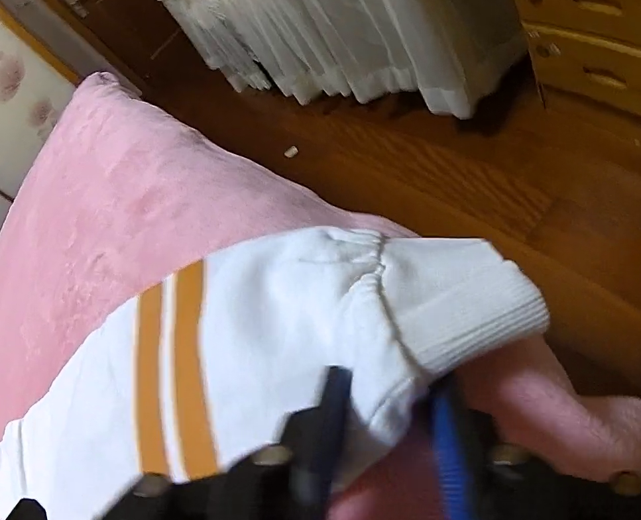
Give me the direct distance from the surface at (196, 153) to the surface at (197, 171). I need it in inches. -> 1.5 inches
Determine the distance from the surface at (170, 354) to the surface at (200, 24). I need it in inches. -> 55.8 inches
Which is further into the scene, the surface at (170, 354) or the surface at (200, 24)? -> The surface at (200, 24)
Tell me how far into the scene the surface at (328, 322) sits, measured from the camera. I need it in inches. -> 5.3 inches
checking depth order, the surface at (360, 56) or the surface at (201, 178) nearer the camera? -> The surface at (201, 178)
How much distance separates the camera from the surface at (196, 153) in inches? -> 12.4 inches
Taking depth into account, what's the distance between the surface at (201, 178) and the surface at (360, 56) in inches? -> 29.1 inches
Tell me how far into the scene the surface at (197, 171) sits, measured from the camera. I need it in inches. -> 11.3 inches
